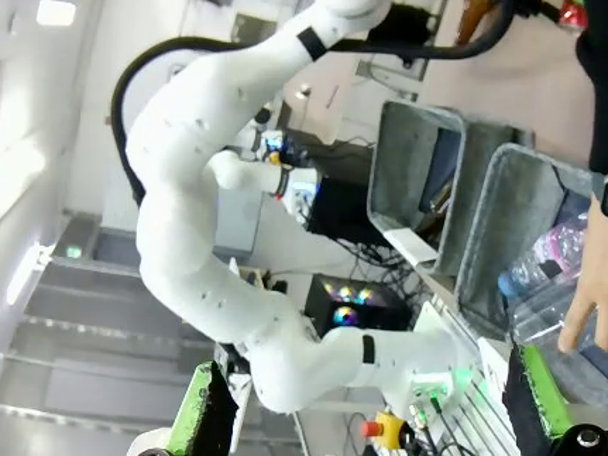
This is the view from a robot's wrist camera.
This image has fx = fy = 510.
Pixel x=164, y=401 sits 373 cm from the camera.
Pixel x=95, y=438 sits 321 cm from the camera.
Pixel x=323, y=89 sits 200 cm from the camera.
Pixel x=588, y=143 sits 54 cm from the camera.
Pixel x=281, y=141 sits 232 cm from the camera.
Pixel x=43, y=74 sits 367 cm from the camera.
